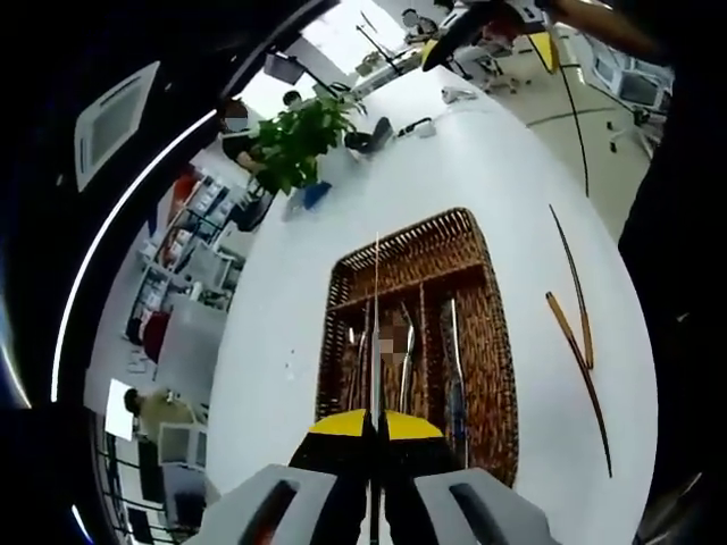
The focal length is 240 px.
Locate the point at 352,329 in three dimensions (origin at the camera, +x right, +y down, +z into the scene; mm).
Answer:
(-38, 59, 380)

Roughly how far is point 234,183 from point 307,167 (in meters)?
4.580

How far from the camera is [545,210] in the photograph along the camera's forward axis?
0.270m

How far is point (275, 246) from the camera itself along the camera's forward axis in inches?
32.57

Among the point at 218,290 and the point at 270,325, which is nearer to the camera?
the point at 270,325

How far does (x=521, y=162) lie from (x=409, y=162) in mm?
285

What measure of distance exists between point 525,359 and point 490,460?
0.119 meters

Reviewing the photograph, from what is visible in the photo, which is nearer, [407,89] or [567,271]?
[567,271]

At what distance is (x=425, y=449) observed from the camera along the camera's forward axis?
0.229 feet

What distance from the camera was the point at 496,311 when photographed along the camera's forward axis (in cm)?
22.1

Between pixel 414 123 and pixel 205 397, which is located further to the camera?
pixel 205 397

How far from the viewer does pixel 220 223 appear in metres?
3.568

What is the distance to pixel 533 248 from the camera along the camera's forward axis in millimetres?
267

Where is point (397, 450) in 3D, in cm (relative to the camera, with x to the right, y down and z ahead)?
(0.7, 5.4, 7.0)

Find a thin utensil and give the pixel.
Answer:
(375,307)

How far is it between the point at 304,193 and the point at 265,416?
2.379ft

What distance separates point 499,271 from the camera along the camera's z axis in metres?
0.287

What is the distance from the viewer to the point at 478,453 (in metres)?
0.201
